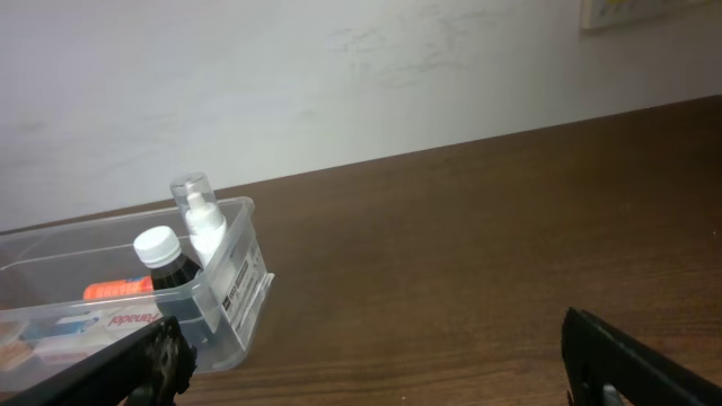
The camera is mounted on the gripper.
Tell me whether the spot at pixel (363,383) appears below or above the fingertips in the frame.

The spot at pixel (363,383) appears below the fingertips in the frame.

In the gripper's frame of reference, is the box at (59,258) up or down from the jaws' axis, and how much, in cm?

Move the gripper 13.6 cm down.

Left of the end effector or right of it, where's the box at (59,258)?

My answer: left.

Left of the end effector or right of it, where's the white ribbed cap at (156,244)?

My answer: left.

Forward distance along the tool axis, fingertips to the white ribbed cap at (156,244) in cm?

About 17.6 cm.

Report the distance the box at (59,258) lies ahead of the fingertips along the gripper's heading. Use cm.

Looks like 23.8 cm.

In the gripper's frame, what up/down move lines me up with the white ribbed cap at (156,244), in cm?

You'd move 8.0 cm down.

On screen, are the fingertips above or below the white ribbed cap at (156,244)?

The fingertips appear below the white ribbed cap at (156,244) in the 2D image.

